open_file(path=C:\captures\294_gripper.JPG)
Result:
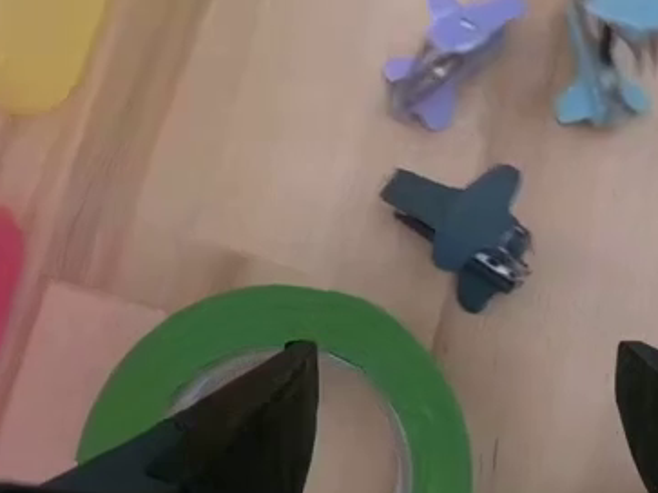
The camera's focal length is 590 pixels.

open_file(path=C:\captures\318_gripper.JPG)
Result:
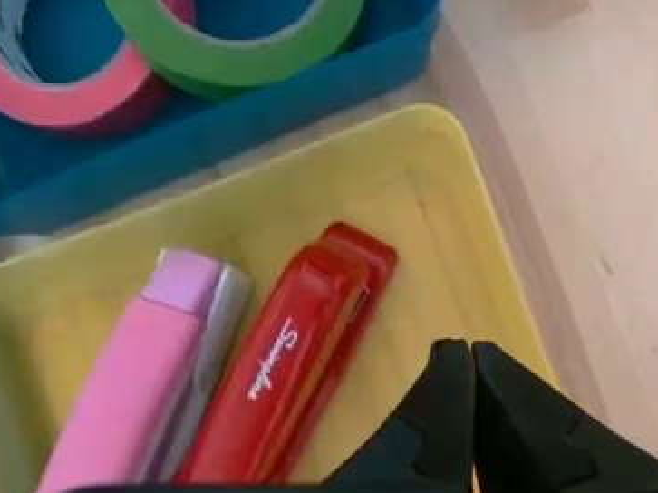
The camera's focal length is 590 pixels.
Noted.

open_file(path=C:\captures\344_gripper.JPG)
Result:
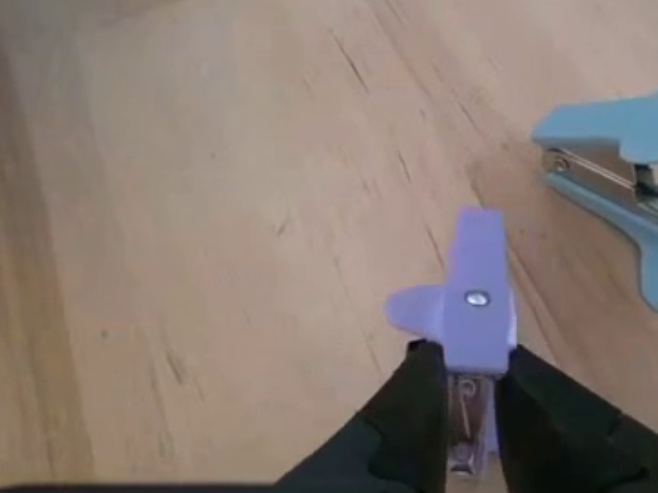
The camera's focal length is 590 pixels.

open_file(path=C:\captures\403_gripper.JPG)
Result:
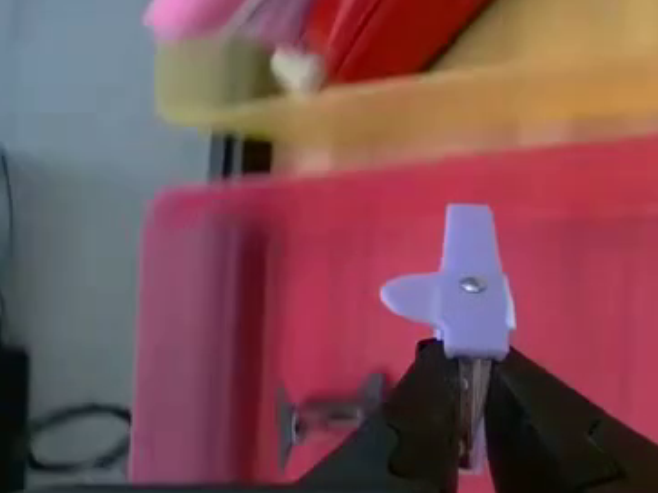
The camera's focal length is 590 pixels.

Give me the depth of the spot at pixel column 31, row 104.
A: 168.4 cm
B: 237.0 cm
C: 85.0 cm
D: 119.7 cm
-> B
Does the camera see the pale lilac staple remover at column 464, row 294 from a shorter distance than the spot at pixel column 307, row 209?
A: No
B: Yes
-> B
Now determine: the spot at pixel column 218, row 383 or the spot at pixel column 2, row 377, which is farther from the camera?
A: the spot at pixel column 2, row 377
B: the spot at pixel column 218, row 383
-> A
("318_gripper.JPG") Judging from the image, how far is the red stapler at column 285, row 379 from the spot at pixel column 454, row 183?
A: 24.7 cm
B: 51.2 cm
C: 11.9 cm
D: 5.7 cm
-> C
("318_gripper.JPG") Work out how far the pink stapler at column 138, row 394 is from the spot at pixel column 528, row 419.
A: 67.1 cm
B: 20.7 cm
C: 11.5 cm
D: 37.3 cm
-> B
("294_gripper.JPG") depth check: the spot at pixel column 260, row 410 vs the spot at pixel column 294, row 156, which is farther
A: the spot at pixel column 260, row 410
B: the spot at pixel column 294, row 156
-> B
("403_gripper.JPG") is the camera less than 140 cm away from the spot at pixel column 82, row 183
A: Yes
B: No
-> B
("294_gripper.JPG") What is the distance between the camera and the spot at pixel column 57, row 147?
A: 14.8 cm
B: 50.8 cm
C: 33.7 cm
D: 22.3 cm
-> D
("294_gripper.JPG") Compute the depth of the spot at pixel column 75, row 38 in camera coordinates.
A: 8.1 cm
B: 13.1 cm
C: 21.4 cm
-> C
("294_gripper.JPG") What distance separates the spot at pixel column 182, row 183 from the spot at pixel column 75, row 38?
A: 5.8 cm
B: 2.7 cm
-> A
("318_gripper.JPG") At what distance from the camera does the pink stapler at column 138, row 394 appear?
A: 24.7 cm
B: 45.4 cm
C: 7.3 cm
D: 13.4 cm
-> A
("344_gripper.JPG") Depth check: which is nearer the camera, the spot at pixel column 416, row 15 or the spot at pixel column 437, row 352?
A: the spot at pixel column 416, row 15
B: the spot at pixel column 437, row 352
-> B
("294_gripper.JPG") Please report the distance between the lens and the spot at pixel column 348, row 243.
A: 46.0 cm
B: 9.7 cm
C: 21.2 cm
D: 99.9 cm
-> C
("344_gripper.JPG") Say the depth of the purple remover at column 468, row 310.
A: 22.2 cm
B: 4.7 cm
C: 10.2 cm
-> C
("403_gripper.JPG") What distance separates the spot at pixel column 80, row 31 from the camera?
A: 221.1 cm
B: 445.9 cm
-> A
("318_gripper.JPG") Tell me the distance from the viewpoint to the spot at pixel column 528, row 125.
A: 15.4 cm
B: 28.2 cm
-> B
